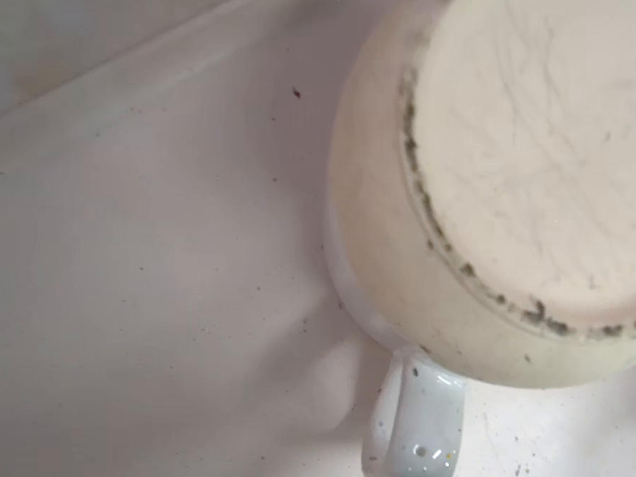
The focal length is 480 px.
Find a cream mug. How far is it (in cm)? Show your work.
Location: (544, 160)
Endpoints: (391, 10), (622, 369)
Span in pixels = sqrt((622 - 391)^2 + (369 - 10)^2) = 427 px
Physical span ≈ 7.3 cm
Distance = focal length * physical span / span in pixels = 480 * 7.3 / 427 = 8.2 cm
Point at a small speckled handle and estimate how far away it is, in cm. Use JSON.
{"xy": [411, 445], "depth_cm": 11.4}
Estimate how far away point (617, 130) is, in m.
0.089
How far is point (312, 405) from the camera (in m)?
0.166
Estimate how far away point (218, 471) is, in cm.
16.1
